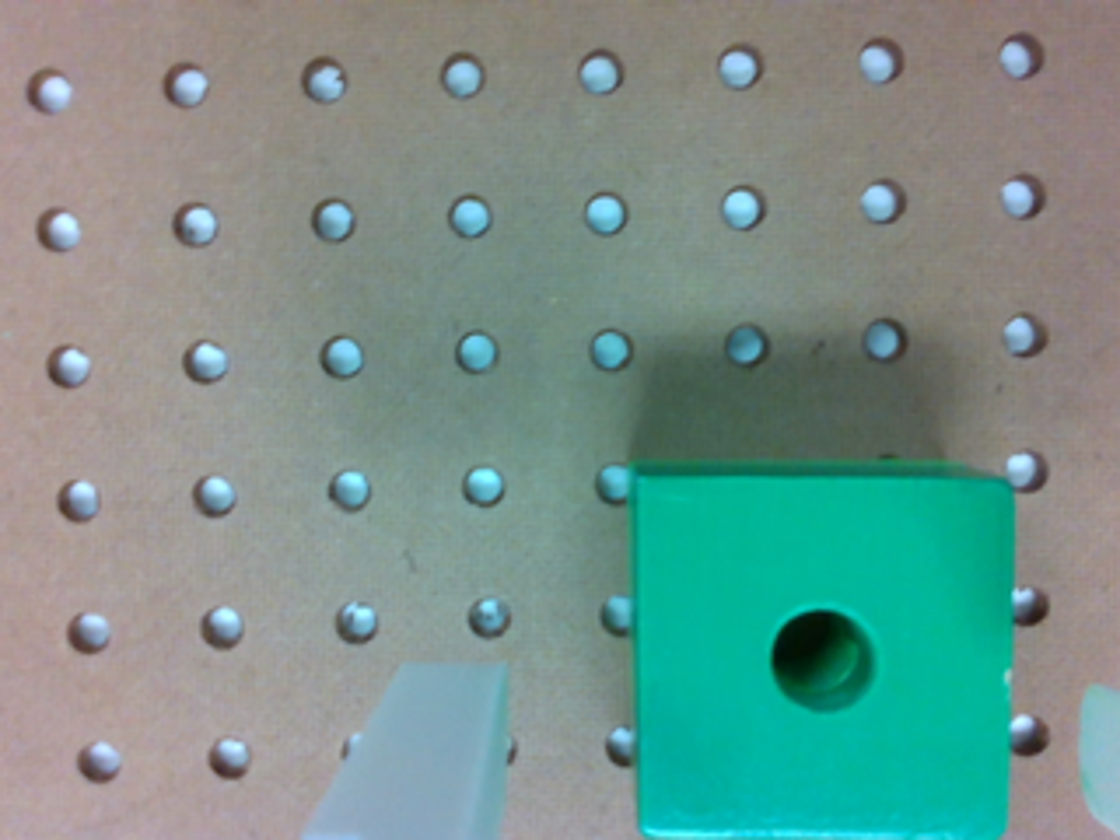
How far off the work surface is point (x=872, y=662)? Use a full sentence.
Point (x=872, y=662) is 2.9 centimeters above the work surface.
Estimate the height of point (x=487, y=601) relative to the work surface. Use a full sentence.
Measured up from the work surface, point (x=487, y=601) is at 0.0 centimeters.
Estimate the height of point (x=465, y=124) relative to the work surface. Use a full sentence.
Relative to the work surface, the height of point (x=465, y=124) is 0.0 centimeters.
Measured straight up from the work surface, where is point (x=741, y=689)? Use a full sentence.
Point (x=741, y=689) is 3.1 centimeters above the work surface.
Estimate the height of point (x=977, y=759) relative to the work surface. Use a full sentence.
Measured up from the work surface, point (x=977, y=759) is at 3.1 centimeters.
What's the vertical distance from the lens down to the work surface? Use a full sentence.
The camera is 20.1 centimeters above the work surface.
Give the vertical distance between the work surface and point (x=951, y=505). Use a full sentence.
Point (x=951, y=505) is 3.1 centimeters above the work surface.
